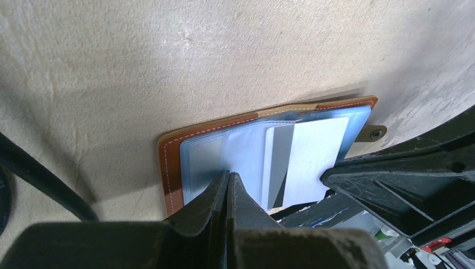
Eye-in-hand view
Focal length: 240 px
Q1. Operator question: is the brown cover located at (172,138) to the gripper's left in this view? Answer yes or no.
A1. Yes.

